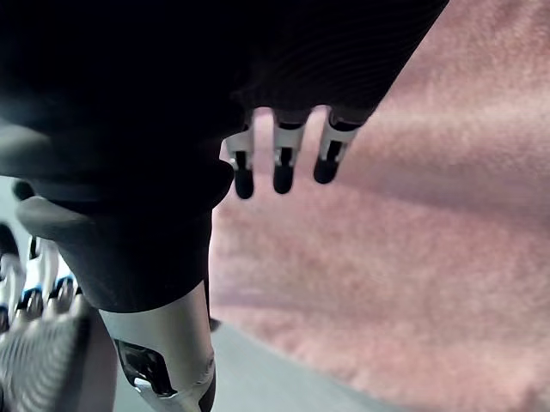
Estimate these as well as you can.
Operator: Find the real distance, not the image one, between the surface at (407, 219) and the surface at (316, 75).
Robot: 21.1 centimetres.
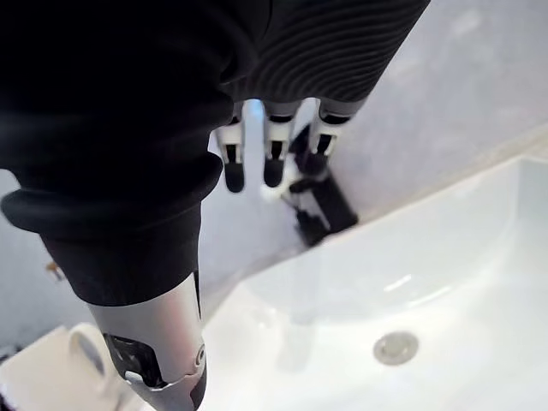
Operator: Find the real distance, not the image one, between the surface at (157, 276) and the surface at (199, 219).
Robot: 1.8 centimetres.
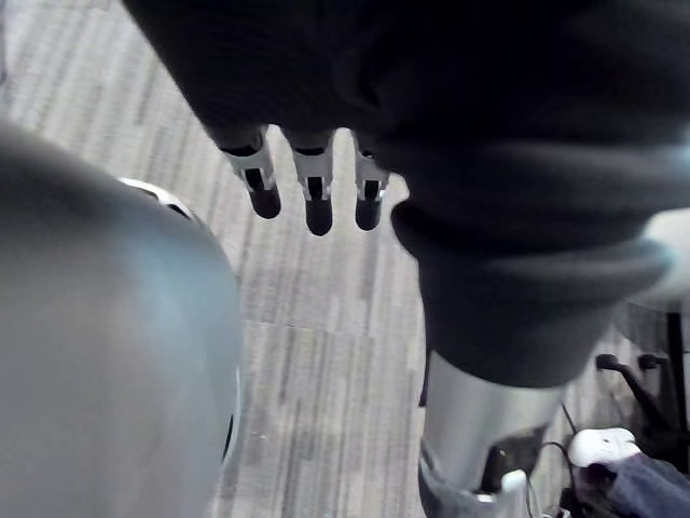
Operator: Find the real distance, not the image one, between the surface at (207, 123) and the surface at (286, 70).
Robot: 4.0 centimetres.
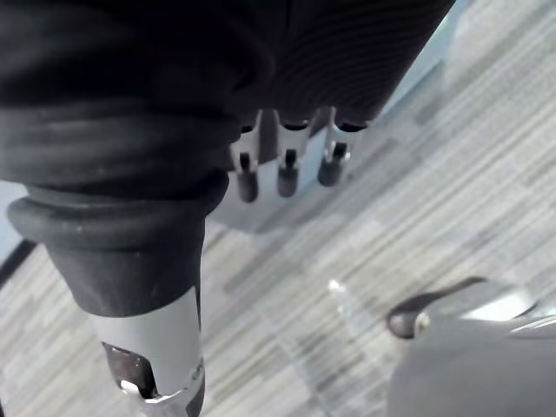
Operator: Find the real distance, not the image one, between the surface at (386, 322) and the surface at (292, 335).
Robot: 19.3 centimetres.
